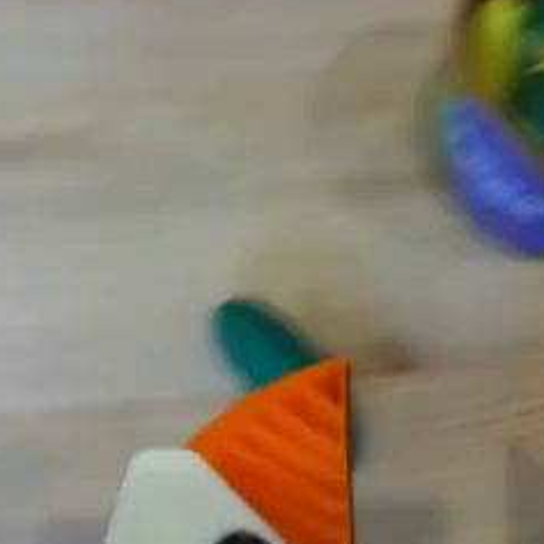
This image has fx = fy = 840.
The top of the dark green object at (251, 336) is 3.2 centimetres above the tabletop.
